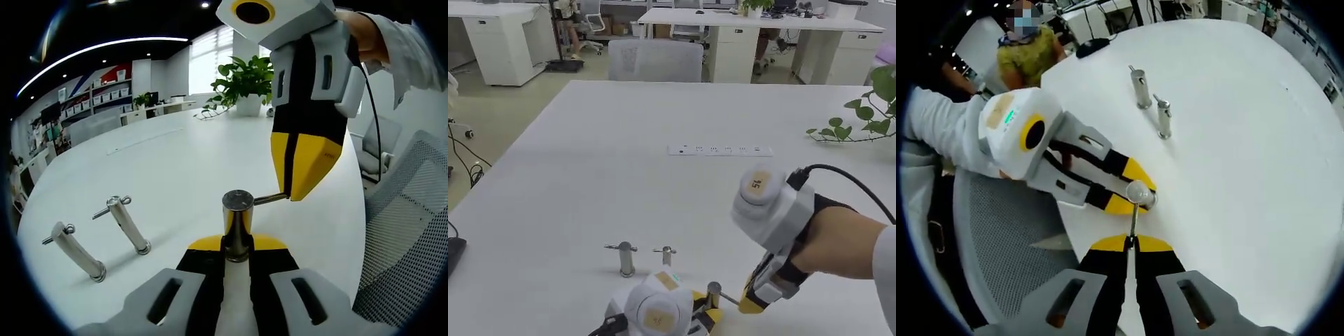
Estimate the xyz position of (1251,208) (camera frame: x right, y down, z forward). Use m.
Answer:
(0.163, 0.050, 0.138)

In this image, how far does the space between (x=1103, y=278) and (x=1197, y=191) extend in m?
0.152

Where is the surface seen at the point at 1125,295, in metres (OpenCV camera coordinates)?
(-0.001, 0.166, 0.144)

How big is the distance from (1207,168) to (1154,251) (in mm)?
136

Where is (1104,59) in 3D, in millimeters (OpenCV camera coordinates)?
(-57, -280, 296)

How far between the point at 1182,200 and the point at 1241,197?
83 millimetres

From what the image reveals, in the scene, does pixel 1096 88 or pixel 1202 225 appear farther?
pixel 1096 88

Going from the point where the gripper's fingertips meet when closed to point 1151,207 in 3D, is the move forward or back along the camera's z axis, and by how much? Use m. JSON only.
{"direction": "forward", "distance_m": 0.044}

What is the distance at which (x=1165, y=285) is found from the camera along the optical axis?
0.047m

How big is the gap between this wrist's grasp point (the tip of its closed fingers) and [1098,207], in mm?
44

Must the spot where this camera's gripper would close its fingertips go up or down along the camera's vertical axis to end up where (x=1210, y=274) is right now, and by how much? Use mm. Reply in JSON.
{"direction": "down", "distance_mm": 68}

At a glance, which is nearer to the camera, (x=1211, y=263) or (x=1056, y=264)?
(x=1211, y=263)

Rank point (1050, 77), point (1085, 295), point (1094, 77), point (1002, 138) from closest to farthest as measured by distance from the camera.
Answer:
point (1085, 295)
point (1002, 138)
point (1094, 77)
point (1050, 77)

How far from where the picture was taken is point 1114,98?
24.0 centimetres

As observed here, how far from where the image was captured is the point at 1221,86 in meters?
0.200

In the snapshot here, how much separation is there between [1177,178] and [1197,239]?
0.080 m

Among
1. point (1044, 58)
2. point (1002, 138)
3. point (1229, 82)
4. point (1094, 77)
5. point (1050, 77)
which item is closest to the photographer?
point (1002, 138)

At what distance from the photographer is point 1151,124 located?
20.7 centimetres

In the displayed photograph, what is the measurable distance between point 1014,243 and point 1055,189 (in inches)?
5.57

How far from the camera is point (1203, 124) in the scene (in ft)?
0.617

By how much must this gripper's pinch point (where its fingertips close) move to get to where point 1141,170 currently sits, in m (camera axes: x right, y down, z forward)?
(0.011, -0.062, 0.029)

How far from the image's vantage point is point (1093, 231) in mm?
182

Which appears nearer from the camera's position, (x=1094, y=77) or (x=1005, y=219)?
(x=1005, y=219)

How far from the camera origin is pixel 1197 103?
0.200 meters

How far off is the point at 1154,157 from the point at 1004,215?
0.810 ft

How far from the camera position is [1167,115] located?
0.473 feet

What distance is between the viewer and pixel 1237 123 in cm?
17.5
